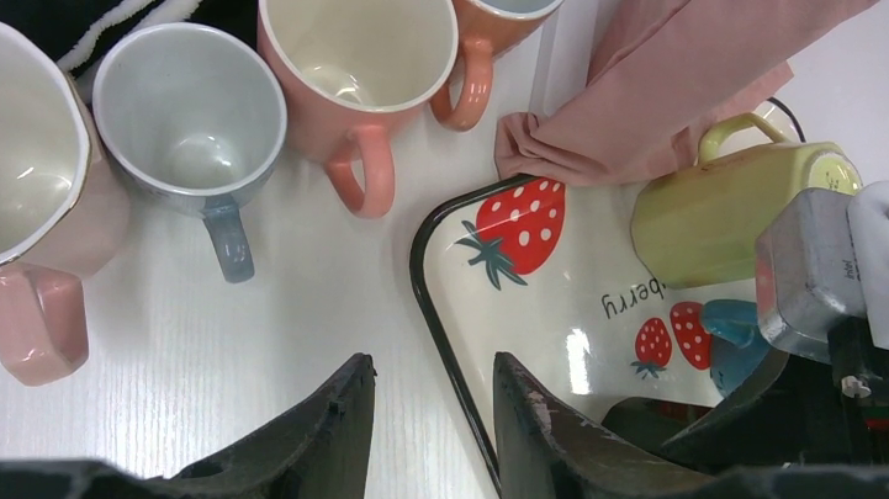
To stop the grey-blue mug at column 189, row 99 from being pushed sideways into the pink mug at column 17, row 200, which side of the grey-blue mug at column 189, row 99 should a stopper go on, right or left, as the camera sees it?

Left

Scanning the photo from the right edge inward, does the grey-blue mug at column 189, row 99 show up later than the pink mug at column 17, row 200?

No

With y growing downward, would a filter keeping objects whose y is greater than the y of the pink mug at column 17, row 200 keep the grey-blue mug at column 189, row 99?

No

